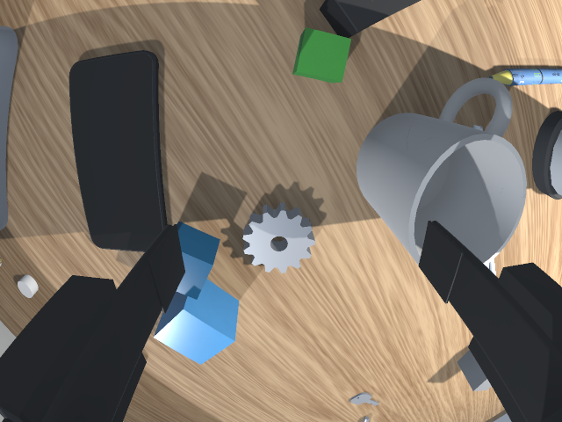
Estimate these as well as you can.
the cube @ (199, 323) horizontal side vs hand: left
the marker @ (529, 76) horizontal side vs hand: right
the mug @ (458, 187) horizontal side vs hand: right
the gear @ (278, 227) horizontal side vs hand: left
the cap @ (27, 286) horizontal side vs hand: left
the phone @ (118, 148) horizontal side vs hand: left
